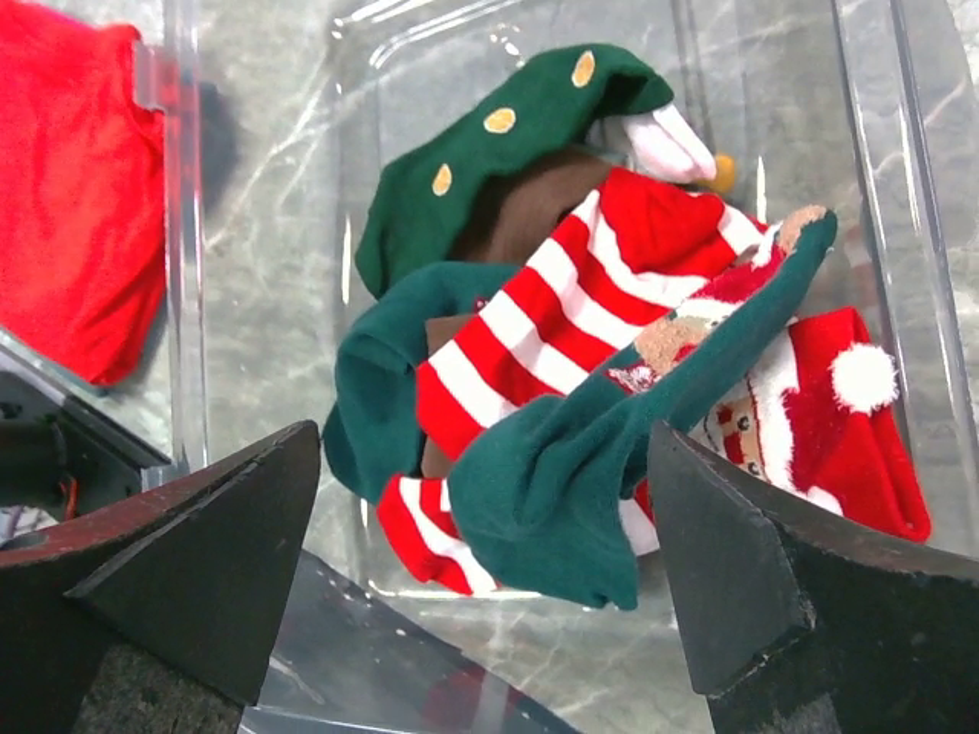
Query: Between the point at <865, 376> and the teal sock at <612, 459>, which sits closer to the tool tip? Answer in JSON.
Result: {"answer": "teal sock"}
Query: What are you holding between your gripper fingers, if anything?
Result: Nothing; the fingers are open.
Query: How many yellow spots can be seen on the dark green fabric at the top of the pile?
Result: There are three yellow spots on it.
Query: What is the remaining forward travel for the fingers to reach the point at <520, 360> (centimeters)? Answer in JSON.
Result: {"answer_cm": 8.0}
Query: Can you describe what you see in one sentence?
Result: A clear plastic bin on a grey marbled surface holds a pile of Christmas-style socks in green, red, white and brown, with dark gripper fingers in the foreground and a piece of red fabric at the left.
